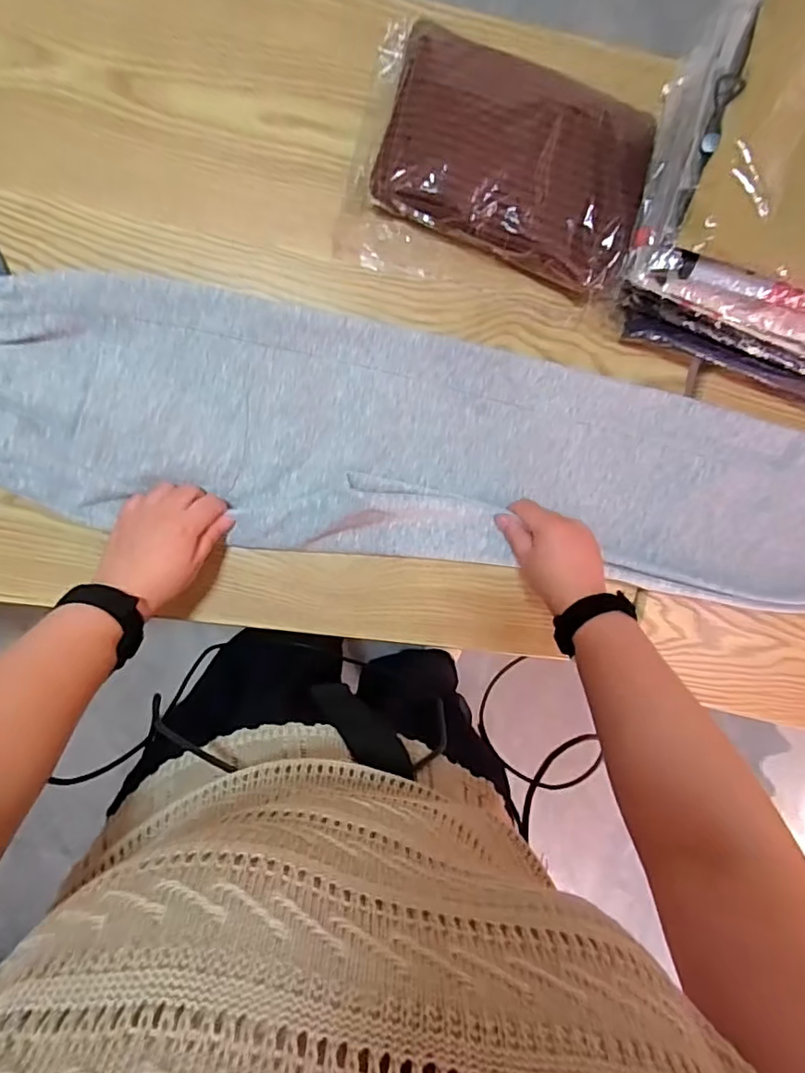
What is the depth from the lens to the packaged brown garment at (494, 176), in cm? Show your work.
Opposite edges: (383, 70), (645, 185)
Physical size parallel to the image plane: about 25.4 cm
Apparent size = sqrt((645 - 383)^2 + (185 - 70)^2) = 286 px
Focal length: about 570 px
Distance = focal length * physical size / apparent size = 570 * 25.4 / 286 = 50.6 cm
